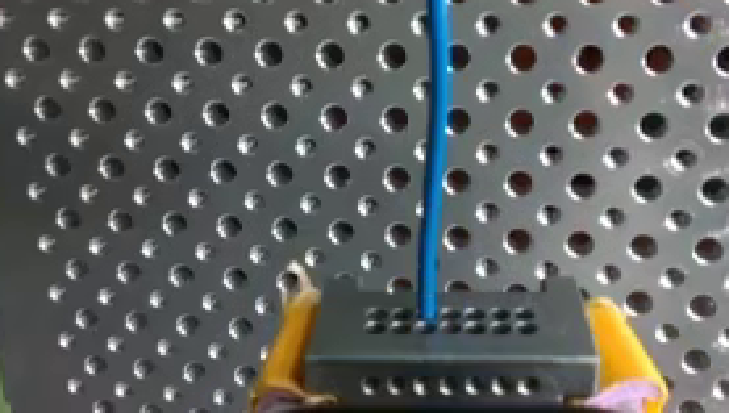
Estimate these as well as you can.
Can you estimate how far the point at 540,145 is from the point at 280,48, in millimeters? Somewhere around 89 millimeters.
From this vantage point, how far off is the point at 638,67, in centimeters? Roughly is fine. Estimated at 23 centimeters.
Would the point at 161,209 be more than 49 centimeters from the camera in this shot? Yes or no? no
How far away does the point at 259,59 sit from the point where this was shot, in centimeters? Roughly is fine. Looks like 26 centimeters.
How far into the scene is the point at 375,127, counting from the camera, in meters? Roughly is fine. It's about 0.26 meters away.
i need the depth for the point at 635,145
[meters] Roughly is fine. Its depth is about 0.24 meters.
